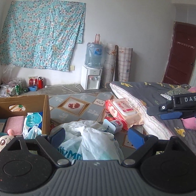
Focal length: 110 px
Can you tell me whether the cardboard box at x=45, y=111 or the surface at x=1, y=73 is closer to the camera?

Comparing how far the cardboard box at x=45, y=111 and the surface at x=1, y=73 are from the camera, the nearer is the cardboard box at x=45, y=111.

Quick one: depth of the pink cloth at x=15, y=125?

From the viewpoint of this photo, the pink cloth at x=15, y=125 is 0.3 meters away.

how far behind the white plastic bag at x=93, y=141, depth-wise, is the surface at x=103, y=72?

Behind the white plastic bag at x=93, y=141, at a greater camera distance, sits the surface at x=103, y=72, by 1.7 meters.

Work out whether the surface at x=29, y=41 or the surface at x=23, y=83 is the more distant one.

Ranking the surface at x=29, y=41 and the surface at x=23, y=83 by depth, the farther comes out as the surface at x=23, y=83.

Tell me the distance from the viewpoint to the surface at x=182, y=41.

The surface at x=182, y=41 sits 2.0 meters from the camera.

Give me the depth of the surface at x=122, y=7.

Relative to the camera, the surface at x=122, y=7 sits at a depth of 1.6 meters.

